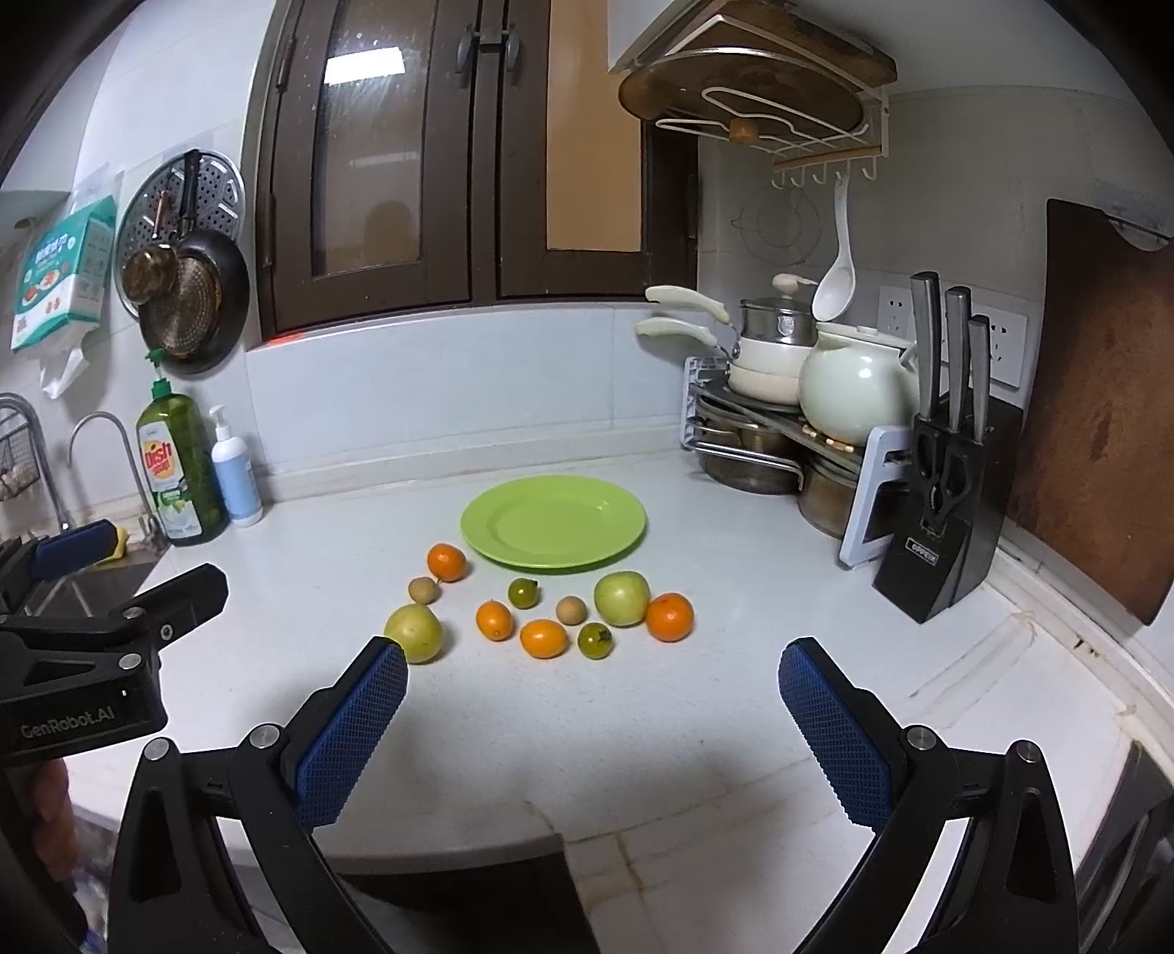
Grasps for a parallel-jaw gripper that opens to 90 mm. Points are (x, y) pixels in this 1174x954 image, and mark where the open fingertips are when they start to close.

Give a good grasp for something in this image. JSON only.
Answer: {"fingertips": [[466, 633], [524, 625]]}

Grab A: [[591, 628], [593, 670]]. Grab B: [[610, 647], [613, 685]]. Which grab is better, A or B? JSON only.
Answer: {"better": "A", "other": "finger_hits_object"}

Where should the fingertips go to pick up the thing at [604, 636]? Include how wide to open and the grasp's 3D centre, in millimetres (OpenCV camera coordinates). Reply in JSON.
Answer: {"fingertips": [[569, 626], [619, 674]], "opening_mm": 70, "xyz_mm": [-1, 121, 363]}

